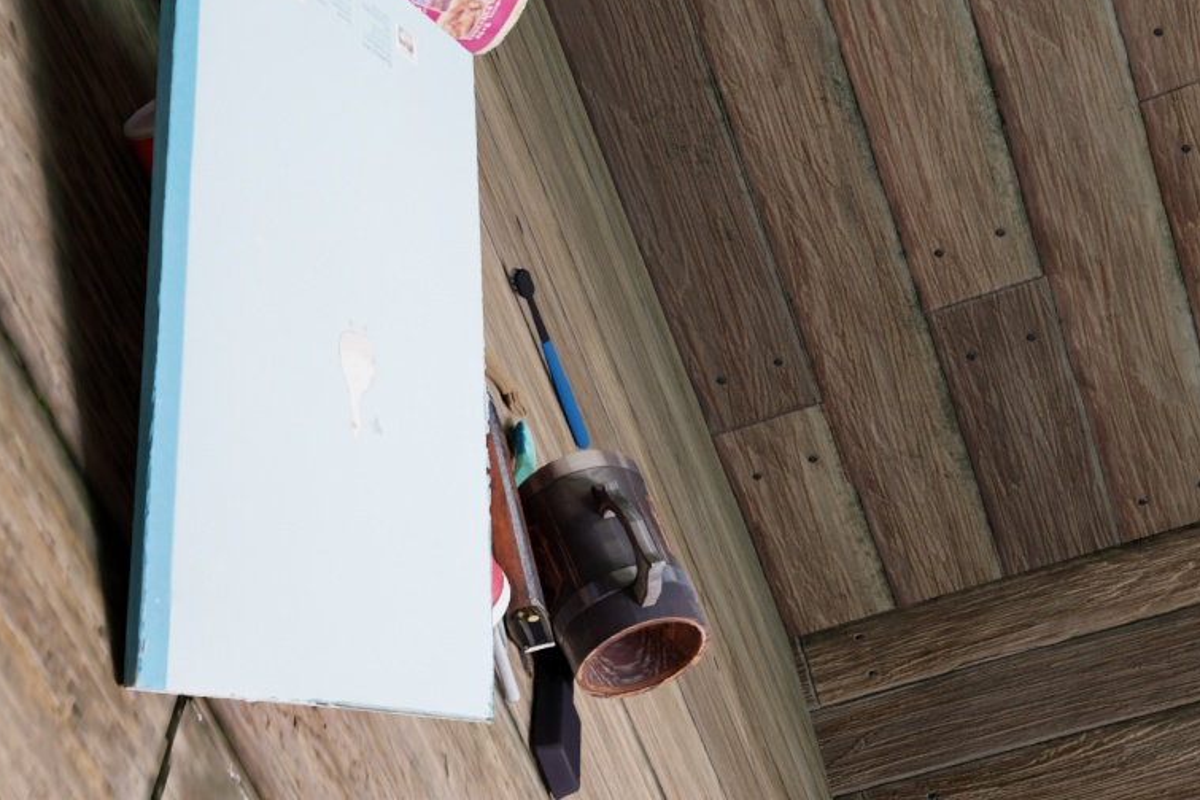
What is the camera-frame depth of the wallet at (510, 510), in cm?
75.8
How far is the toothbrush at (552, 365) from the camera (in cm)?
116.6
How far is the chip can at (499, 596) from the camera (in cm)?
50.3
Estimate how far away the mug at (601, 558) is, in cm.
77.7
